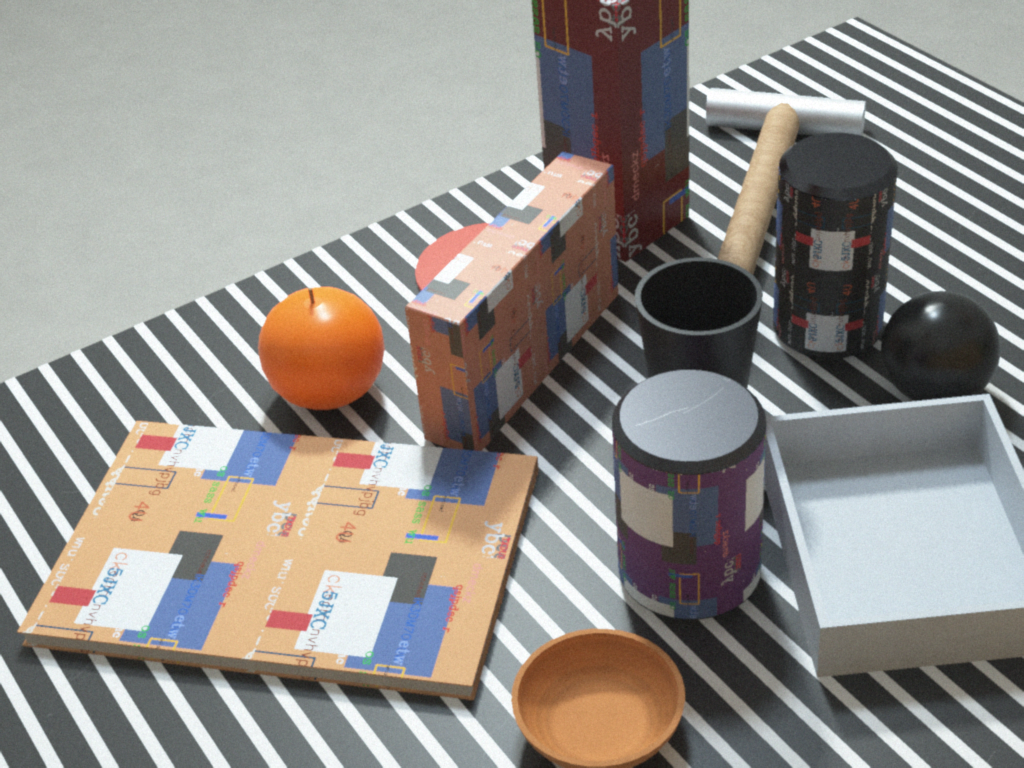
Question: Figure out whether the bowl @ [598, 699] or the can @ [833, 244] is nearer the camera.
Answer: the bowl

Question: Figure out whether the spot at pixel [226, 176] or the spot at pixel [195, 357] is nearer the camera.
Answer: the spot at pixel [195, 357]

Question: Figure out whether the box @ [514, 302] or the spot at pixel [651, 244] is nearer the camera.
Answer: the box @ [514, 302]

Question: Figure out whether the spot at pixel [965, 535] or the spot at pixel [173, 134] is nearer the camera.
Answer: the spot at pixel [965, 535]

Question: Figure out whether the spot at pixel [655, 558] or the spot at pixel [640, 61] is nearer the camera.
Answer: the spot at pixel [655, 558]

